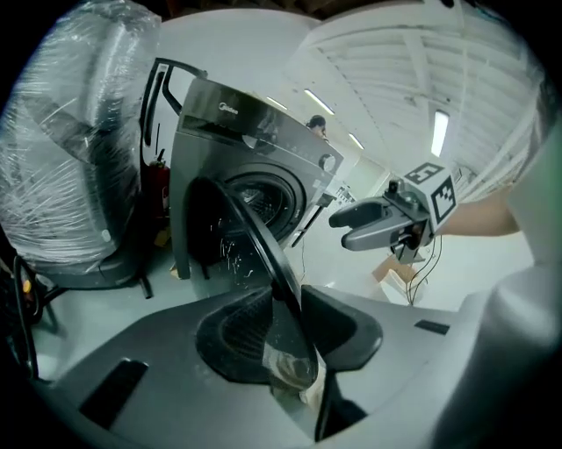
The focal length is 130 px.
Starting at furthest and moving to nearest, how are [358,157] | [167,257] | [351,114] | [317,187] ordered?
[358,157] > [351,114] > [167,257] > [317,187]

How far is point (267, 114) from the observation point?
11.09 inches

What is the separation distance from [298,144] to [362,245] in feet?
1.172

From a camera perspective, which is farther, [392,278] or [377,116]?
[377,116]

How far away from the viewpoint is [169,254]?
0.644 meters

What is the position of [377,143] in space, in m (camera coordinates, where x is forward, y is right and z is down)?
(3.449, 3.100, -2.674)

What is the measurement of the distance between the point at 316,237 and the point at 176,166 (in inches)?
91.27

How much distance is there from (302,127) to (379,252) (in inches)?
172.58

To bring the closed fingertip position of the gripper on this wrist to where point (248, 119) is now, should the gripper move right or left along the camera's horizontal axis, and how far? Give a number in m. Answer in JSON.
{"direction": "left", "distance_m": 0.094}

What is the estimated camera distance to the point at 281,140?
345mm

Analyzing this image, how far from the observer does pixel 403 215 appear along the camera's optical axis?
5.79 inches

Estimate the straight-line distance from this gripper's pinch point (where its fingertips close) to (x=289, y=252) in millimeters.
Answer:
1685

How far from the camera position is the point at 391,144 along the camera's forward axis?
292.4 centimetres

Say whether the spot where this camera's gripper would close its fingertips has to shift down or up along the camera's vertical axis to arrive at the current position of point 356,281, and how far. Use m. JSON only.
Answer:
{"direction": "down", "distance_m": 0.916}

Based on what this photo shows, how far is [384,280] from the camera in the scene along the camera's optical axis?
182.6 cm

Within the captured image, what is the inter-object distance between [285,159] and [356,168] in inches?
245.59

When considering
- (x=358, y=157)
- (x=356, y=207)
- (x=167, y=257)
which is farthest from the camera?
(x=358, y=157)

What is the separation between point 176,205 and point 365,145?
586.8 centimetres

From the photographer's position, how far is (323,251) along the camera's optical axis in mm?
2166

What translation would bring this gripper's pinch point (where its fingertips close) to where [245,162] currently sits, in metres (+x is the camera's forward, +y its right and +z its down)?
(0.238, -0.115, -0.227)

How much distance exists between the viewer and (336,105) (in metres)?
2.827

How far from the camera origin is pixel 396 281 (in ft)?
5.632

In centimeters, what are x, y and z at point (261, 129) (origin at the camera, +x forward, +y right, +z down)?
(30.2, -5.8, -24.9)

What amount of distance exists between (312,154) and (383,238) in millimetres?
384

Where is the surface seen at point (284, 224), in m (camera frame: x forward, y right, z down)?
(0.651, 0.007, 0.006)

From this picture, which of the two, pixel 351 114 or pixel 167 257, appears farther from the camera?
pixel 351 114

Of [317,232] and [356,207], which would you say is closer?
[356,207]
